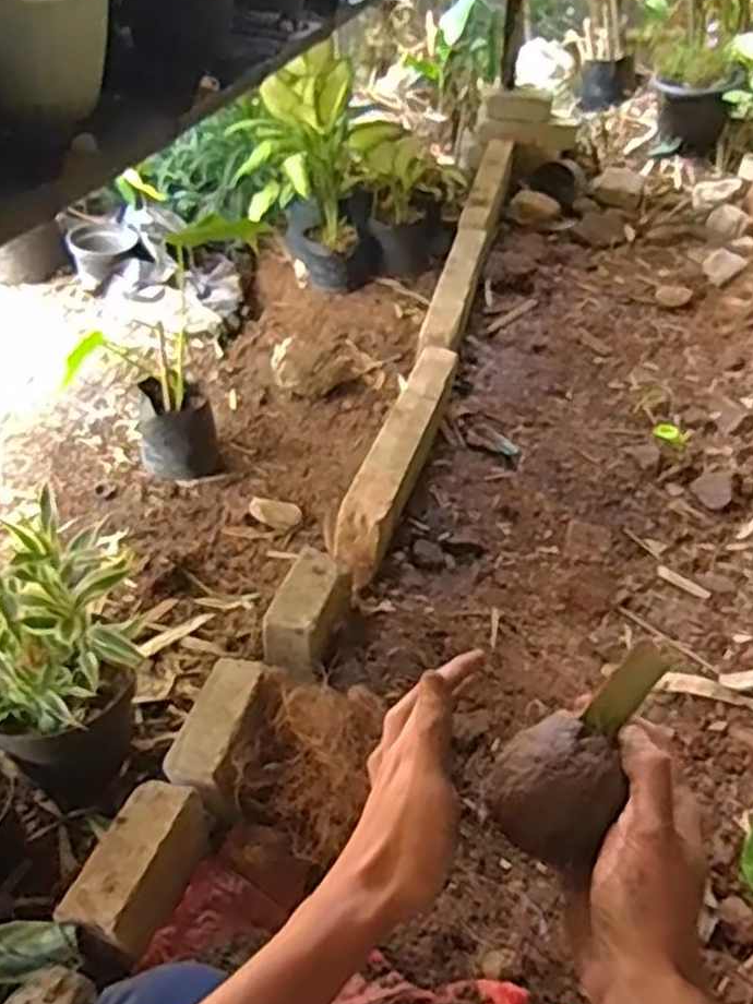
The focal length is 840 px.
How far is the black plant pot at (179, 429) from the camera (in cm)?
167.1
